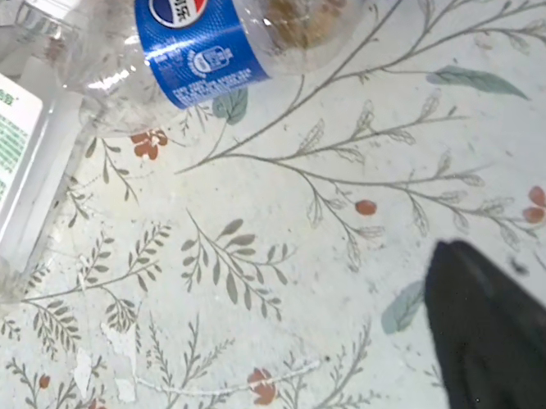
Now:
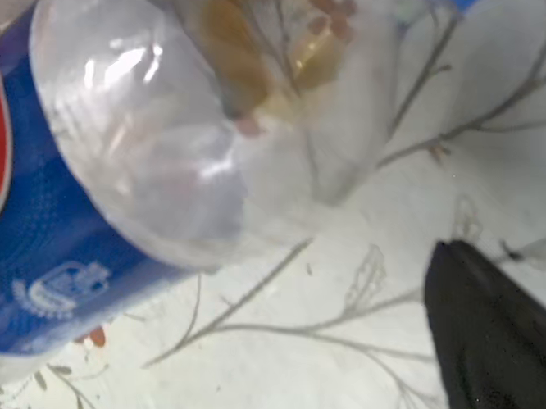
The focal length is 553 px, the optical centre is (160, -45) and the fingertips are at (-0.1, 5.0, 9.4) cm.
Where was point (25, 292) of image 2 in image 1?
[193, 57]
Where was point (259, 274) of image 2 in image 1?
[258, 127]
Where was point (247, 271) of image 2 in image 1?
[252, 125]
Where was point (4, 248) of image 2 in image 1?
[193, 35]
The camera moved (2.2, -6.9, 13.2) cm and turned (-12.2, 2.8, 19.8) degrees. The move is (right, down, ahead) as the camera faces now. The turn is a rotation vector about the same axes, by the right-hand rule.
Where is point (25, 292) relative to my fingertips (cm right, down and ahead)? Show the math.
In image 1: (193, 57)
Lens distortion: small
With the camera's turn undone = (193, 57) rotated by (12.2, -2.8, -19.8) degrees = (178, -72)
Shift in y = -72 - 292 = -364 px
Pixels from centre = -72 - (-45) = -27 px
Depth = (focal length * move down - pixels from centre * move ahead) / shift = (553 * (-6.9) - (-27) * 13.2) / (-364) = (-3815.7 - (-356.4)) / (-364) = -3459.3 / (-364) = 9.5 cm
Right of the camera: about -2.3 cm
Down from the camera: about 5.4 cm
Offset = (right, down, depth) - fingertips = (-2.3, 5.4, 9.5) - (-0.1, 5.0, 9.4) = (-2.2, 0.4, 0.1) cm
Between the fingers? maybe
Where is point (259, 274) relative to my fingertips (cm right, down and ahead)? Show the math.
In image 1: (258, 127)
Lens distortion: small
With the camera's turn undone = (258, 127) rotated by (12.2, -2.8, -19.8) degrees = (258, -31)
Shift in y = -31 - 274 = -305 px
Pixels from centre = -31 - (-45) = 14 px
Depth = (focal length * move down - pixels from centre * move ahead) / shift = (553 * (-6.9) - 14 * 13.2) / (-305) = (-3815.7 - 184.8) / (-305) = -4000.5 / (-305) = 13.1 cm
Right of the camera: about 2.4 cm
Down from the camera: about 7.1 cm
Offset = (right, down, depth) - fingertips = (2.4, 7.1, 13.1) - (-0.1, 5.0, 9.4) = (2.5, 2.1, 3.7) cm
Between the fingers? no
